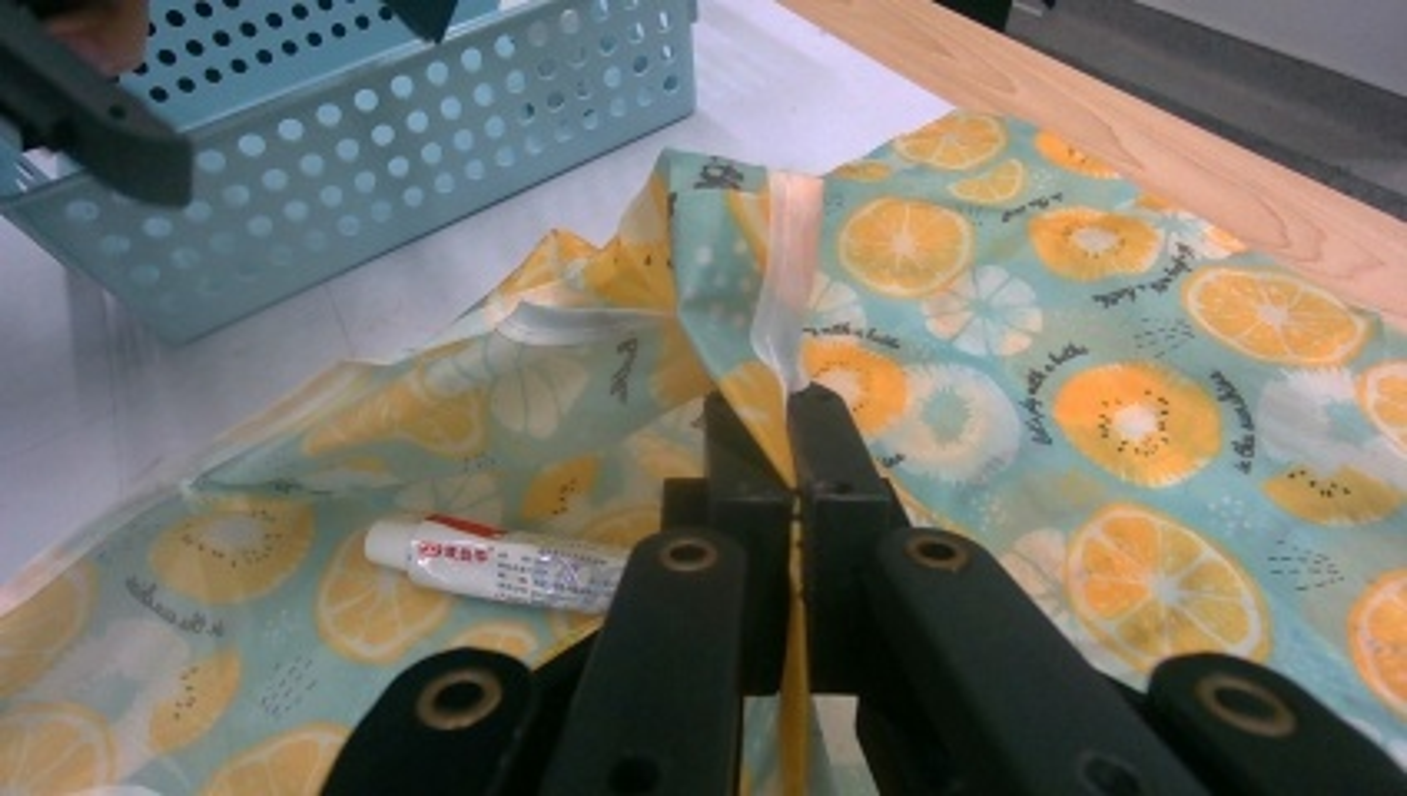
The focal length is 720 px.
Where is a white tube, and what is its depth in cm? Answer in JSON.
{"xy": [496, 562], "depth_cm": 20.6}
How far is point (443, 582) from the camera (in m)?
0.210
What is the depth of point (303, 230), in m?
0.298
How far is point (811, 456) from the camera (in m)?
0.087
